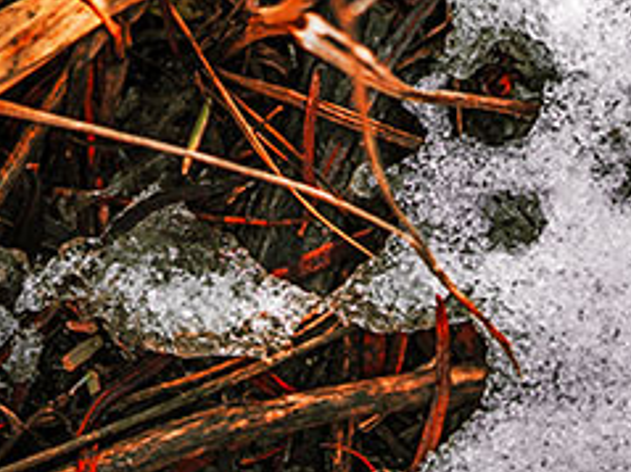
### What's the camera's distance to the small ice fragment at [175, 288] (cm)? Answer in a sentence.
The scene depth at the small ice fragment at [175, 288] is 25.8 centimeters.

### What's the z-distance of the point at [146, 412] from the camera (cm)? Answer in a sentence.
The estimated depth of the point at [146, 412] from the camera is 25.6 centimeters.

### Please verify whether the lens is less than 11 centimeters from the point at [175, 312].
No.

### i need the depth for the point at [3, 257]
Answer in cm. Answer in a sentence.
From the lens, the point at [3, 257] is about 25.7 centimeters away.

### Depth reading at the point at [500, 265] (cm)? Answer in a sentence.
The scene depth at the point at [500, 265] is 25.8 centimeters.

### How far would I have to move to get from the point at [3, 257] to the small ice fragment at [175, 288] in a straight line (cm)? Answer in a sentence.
The distance of the point at [3, 257] from the small ice fragment at [175, 288] is about 3.1 centimeters.

